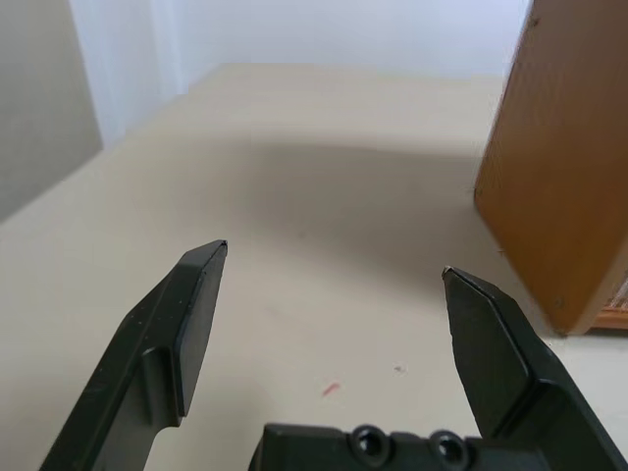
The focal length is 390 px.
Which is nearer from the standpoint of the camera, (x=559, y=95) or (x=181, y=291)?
(x=181, y=291)

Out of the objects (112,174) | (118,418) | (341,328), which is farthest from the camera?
(112,174)

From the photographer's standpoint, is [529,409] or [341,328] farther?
[341,328]

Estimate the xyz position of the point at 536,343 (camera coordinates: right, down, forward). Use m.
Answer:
(0.043, 0.021, 0.074)

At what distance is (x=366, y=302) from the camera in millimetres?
205

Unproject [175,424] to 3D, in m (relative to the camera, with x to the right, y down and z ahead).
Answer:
(-0.027, 0.037, 0.076)

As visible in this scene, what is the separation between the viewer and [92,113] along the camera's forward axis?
2.232 feet

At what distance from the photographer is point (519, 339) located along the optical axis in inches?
2.94

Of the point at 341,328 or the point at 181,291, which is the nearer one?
the point at 181,291

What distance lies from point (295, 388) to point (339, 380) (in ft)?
0.062

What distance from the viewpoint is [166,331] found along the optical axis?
2.71 inches

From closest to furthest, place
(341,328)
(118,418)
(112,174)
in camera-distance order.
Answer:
(118,418), (341,328), (112,174)

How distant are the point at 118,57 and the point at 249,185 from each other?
1.845 ft

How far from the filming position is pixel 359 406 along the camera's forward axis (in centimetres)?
15.5

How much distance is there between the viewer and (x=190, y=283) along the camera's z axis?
0.079 m

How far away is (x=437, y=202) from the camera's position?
11.71 inches

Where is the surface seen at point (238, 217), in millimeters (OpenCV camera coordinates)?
(-52, -13, 270)

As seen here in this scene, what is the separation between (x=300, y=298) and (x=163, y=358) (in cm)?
13.9

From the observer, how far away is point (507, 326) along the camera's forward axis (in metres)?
0.078

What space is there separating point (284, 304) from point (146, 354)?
13.6 centimetres

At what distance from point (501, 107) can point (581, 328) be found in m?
0.154

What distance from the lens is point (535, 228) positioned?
0.726ft

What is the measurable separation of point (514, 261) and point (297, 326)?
0.145 metres
